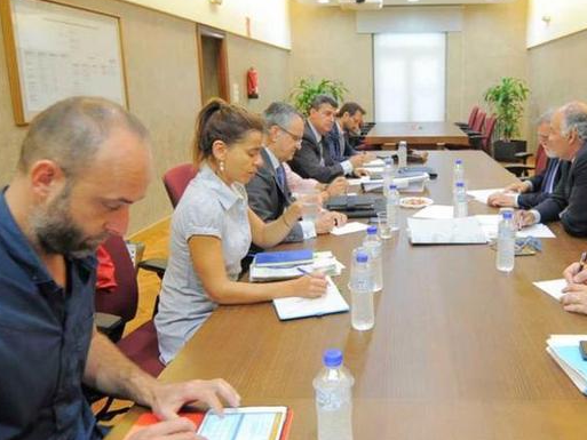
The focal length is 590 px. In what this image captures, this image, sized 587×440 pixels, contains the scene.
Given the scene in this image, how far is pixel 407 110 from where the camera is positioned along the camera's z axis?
443 inches

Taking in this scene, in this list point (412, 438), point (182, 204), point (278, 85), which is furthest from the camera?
point (278, 85)

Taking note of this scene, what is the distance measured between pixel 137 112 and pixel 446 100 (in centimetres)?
725

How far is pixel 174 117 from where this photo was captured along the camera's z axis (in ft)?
19.9

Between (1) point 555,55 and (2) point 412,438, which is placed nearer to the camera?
(2) point 412,438

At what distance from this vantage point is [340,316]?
161cm

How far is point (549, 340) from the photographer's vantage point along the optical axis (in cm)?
136

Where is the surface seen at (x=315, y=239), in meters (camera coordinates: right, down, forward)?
(0.09, 0.08, 2.48)

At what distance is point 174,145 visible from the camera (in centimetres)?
609

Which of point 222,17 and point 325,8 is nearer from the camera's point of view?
point 222,17

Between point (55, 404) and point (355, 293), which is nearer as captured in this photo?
point (55, 404)

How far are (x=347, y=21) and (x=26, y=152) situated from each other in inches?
414

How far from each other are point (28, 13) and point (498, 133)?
27.7ft

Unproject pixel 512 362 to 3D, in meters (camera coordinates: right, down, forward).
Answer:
(0.50, 0.33, 1.28)

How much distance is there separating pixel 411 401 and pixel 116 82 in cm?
434

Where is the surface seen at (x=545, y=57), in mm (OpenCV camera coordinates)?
(4066, -2635, 9153)

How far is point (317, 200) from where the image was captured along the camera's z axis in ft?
8.76

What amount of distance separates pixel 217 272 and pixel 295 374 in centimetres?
53

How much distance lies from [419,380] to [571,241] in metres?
1.38

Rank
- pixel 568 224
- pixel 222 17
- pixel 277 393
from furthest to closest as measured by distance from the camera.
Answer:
pixel 222 17
pixel 568 224
pixel 277 393

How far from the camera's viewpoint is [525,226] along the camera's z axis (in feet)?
8.18

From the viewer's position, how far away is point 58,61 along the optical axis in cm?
419

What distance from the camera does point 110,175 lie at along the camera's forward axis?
42.3 inches
